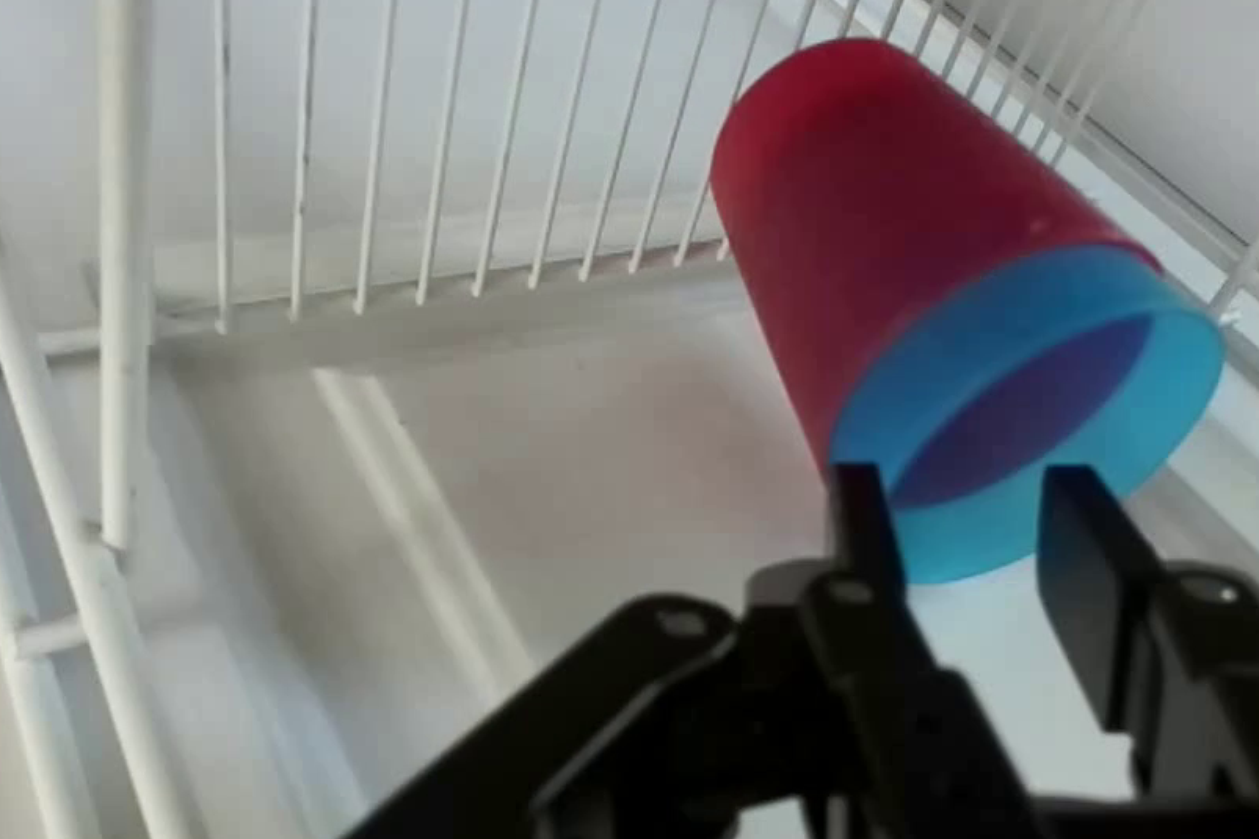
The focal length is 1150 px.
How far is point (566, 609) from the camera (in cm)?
21.5
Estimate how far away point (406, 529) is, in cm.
21.7
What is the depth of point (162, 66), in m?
0.29
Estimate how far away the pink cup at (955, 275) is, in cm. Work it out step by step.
Real size ≈ 6.2 cm
Edge pixels: (792, 406), (1070, 185)
Size in pixels = √((1070 − 792)² + (406 − 185)²) = 355 px
Depth = focal length × real size ÷ size in pixels = 1150 × 6.2 ÷ 355 = 20.1 cm
